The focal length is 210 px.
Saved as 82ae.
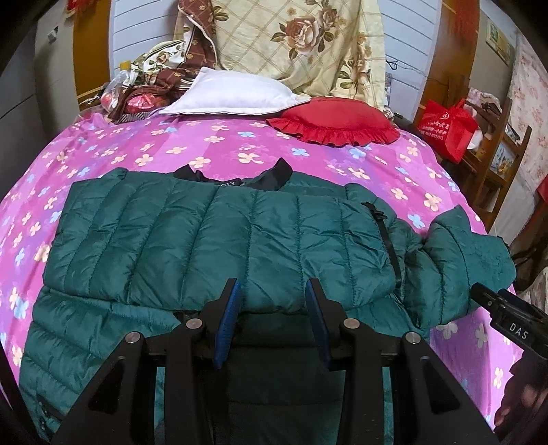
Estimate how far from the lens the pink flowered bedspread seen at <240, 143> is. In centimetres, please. The depth is 42.2 cm.
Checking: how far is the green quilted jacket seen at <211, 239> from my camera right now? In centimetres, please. That's 17.8 cm.
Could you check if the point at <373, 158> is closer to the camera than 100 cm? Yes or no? Yes.
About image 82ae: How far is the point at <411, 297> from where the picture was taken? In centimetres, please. It's about 17.1 cm away.
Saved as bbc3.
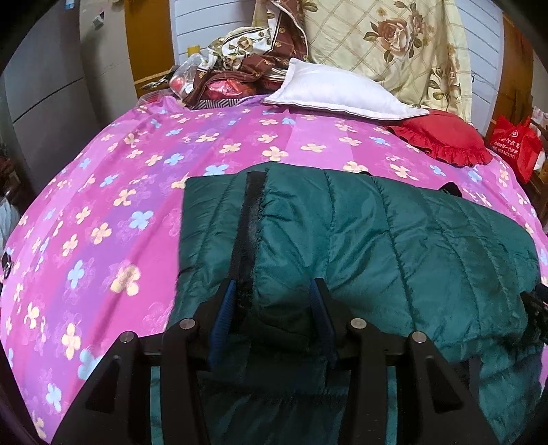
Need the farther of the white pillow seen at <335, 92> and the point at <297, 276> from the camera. Looks like the white pillow seen at <335, 92>.
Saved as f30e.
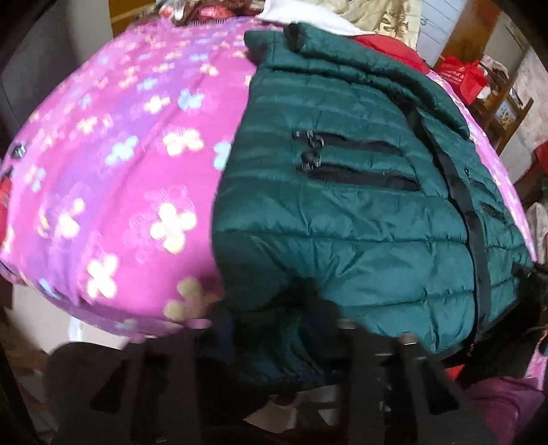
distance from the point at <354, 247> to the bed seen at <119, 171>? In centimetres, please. Best guess: 21.5 cm.
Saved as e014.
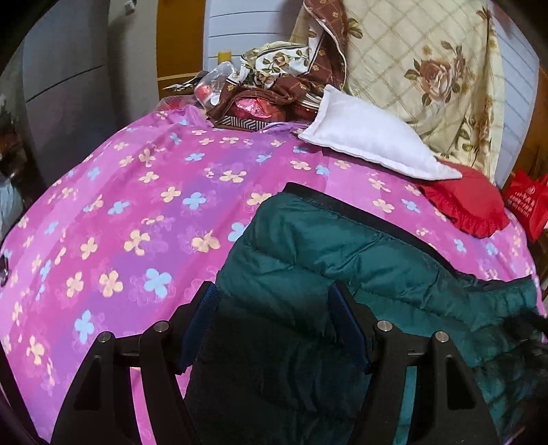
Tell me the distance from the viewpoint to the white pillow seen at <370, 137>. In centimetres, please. Somewhere near 43.7 cm.
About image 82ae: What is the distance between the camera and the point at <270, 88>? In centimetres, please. Estimated at 53.9 cm.
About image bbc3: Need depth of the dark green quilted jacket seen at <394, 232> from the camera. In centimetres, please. It's roughly 12.2 cm from the lens.
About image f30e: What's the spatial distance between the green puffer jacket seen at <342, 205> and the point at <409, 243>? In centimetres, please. About 5.6 cm, straight-line.
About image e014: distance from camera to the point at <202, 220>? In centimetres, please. Depth: 28.8 cm.
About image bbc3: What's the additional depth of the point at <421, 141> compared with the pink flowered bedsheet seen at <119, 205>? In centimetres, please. Around 11.4 cm, I think.
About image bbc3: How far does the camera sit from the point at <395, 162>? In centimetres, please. I'd estimate 32.1 cm.
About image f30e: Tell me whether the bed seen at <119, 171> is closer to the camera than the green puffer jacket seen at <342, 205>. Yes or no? No.
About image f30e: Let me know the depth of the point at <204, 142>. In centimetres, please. Maybe 18.4 cm.
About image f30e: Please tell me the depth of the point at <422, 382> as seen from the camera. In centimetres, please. I'd estimate 4.1 cm.
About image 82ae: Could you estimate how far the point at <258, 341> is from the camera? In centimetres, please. The depth is 14.9 cm.
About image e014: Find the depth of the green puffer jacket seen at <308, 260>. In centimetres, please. I'd estimate 12.5 cm.
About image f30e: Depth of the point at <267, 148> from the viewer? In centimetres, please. Close to 14.9 cm.
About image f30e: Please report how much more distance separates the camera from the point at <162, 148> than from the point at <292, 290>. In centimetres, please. Looks like 6.5 cm.
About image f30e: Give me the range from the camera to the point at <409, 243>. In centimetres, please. I'd estimate 12.5 cm.
